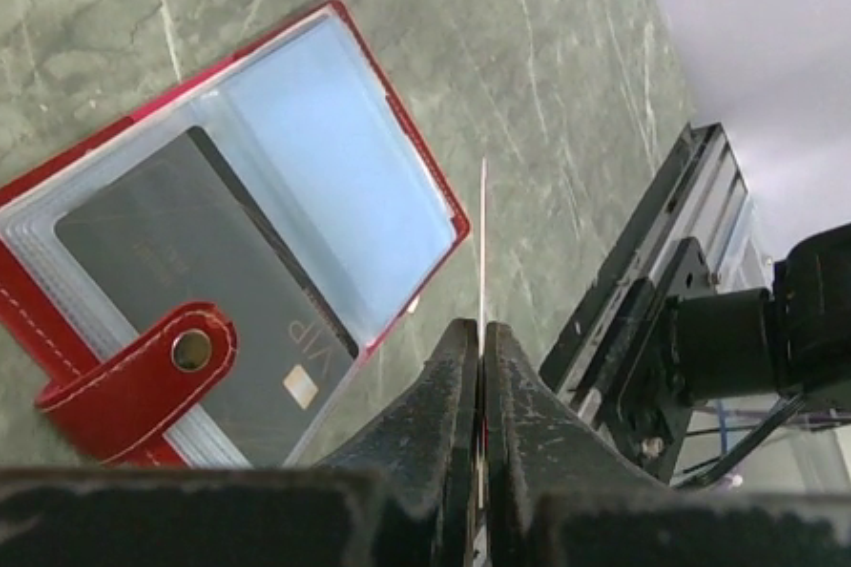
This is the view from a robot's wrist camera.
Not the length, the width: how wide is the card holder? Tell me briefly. The card holder is roughly 10.1 cm across.
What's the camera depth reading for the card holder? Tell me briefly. The z-distance from the camera to the card holder is 24.7 cm.
